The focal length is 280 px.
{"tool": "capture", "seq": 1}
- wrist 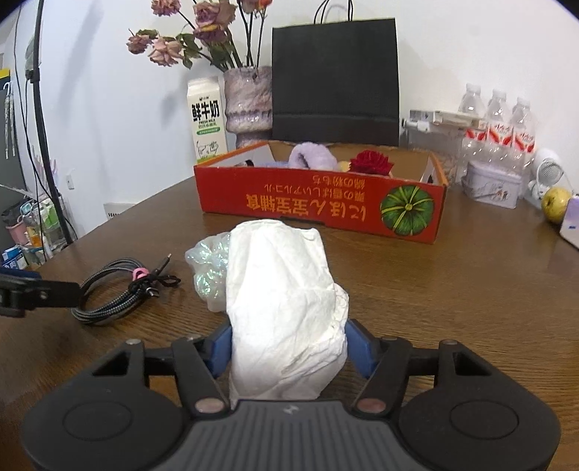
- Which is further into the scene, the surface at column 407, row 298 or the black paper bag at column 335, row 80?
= black paper bag at column 335, row 80
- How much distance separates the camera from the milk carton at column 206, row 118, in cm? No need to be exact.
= 53
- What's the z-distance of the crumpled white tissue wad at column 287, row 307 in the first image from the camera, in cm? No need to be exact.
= 12
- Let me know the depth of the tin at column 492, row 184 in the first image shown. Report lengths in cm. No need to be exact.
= 39
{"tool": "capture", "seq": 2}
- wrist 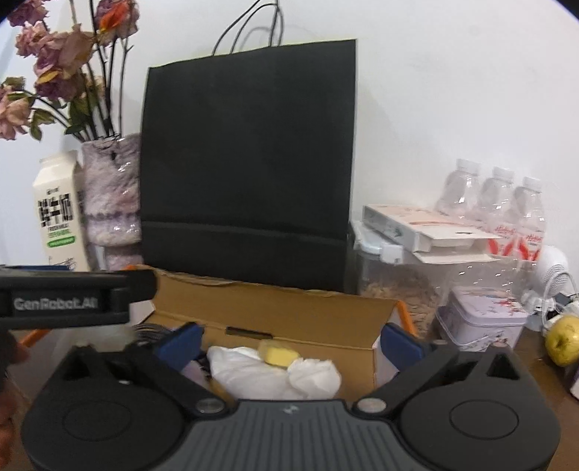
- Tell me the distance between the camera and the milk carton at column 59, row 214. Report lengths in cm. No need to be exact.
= 28
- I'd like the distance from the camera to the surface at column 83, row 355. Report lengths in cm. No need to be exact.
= 6
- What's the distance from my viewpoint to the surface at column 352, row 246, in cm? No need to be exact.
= 28
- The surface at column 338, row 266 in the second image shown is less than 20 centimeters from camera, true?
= no
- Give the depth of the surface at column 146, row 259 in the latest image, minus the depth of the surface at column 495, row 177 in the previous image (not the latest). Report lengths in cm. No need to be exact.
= -6
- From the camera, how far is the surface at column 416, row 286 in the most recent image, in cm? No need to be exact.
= 27
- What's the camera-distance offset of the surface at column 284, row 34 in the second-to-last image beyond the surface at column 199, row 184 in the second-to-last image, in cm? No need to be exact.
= 7
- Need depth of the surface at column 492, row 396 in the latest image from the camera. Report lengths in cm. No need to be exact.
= 5
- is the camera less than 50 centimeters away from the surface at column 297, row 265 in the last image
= yes
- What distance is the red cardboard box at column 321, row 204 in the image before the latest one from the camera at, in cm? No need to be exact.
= 31
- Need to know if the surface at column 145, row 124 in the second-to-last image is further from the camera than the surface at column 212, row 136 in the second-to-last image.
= yes
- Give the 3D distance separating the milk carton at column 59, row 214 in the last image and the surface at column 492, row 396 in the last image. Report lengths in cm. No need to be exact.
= 45
